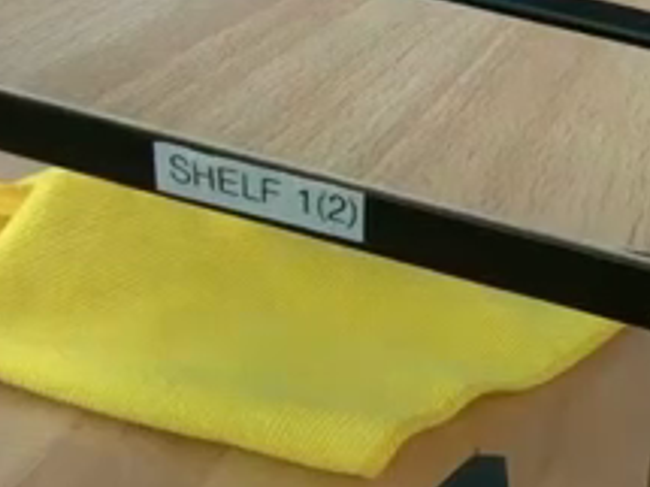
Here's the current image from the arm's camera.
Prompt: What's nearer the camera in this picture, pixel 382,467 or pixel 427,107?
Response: Pixel 427,107

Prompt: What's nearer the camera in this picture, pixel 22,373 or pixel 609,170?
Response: Pixel 609,170

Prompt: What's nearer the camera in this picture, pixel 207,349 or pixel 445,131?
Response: Pixel 445,131

